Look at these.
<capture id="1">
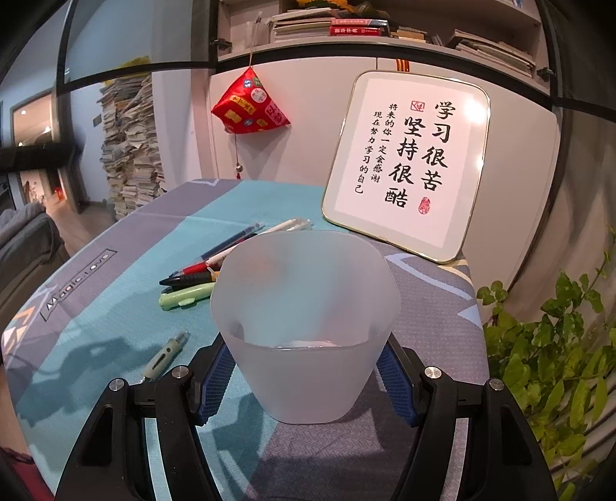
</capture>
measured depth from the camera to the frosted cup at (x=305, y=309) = 0.139 metres
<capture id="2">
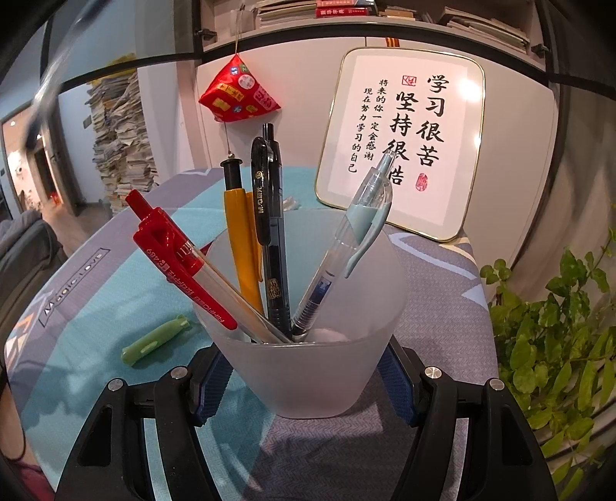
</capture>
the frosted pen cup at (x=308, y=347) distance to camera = 0.061 metres
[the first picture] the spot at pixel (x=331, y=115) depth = 0.520 metres
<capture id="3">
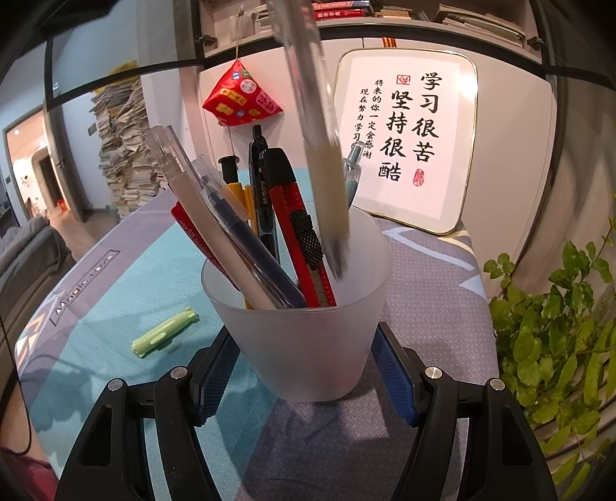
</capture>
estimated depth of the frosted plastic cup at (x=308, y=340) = 0.079 metres
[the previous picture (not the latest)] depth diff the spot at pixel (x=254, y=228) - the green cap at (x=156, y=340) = -0.053 metres
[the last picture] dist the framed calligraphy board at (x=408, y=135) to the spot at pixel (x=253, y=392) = 0.293 metres
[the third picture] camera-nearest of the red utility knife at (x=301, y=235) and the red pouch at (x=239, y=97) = The red utility knife
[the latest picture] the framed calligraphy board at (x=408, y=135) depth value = 0.229 metres
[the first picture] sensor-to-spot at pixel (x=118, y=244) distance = 0.293 metres
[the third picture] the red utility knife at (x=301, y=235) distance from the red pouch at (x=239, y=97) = 0.561 metres
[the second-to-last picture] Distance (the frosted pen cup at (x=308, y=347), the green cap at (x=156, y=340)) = 0.149 metres
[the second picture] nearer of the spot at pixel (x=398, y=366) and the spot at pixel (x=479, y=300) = The spot at pixel (x=398, y=366)
